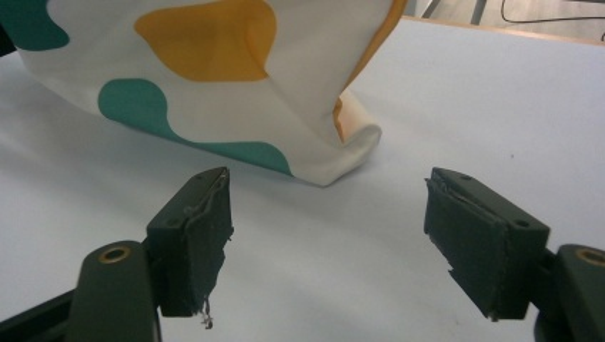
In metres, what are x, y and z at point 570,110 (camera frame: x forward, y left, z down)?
(0.249, -0.216, -0.049)

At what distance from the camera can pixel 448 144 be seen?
235 millimetres

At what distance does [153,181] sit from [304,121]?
0.418 ft

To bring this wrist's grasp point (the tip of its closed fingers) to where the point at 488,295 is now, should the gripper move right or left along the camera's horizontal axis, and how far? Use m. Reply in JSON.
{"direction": "right", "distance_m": 0.035}

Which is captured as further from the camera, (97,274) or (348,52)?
(348,52)

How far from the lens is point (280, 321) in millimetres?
162

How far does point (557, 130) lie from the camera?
235 mm

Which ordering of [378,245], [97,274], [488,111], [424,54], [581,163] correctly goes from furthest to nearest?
[424,54] → [488,111] → [581,163] → [378,245] → [97,274]

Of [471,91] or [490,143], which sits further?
[471,91]

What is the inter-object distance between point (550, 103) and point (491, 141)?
0.076 meters

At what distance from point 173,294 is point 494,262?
7.4cm

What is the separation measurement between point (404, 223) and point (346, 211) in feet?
0.122

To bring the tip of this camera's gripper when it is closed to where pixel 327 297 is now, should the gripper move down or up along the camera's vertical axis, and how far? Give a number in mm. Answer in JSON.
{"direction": "down", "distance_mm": 62}

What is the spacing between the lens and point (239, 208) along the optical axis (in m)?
0.212

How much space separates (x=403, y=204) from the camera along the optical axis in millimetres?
203

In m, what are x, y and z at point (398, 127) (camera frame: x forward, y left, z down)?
(0.252, -0.079, -0.035)

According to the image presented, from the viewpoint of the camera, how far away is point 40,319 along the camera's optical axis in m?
0.059

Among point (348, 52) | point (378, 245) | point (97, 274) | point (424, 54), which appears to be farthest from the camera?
point (424, 54)

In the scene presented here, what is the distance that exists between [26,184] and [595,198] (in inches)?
16.02

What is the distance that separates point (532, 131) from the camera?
0.777 ft

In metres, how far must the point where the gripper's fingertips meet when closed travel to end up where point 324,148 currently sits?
0.095

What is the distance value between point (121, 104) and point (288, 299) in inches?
7.41

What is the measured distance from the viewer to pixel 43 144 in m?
0.278

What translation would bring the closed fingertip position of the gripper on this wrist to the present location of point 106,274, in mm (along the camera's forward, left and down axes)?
(-53, 47, 14)

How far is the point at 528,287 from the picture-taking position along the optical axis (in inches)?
2.73

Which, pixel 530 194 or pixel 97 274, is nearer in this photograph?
pixel 97 274

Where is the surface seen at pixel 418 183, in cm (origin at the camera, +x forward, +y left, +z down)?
(21.4, -8.0, 0.9)
